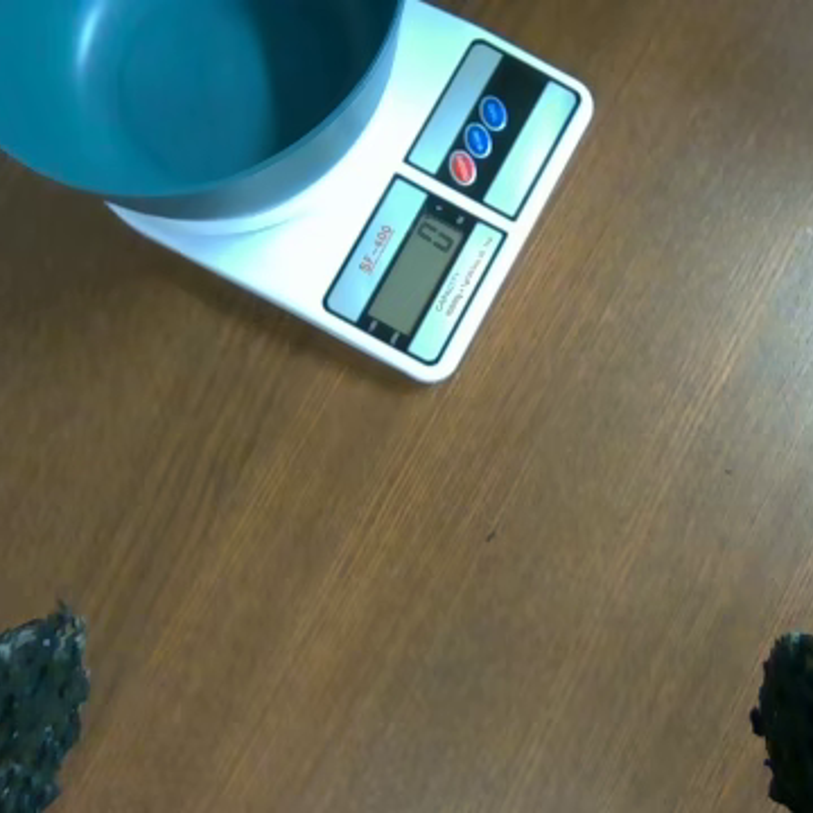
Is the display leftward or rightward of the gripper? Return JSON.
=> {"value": "left"}
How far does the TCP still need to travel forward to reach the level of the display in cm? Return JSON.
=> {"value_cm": 23.1}
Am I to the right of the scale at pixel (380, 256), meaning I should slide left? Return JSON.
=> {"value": true}
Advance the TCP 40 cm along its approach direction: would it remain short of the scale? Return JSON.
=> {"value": false}
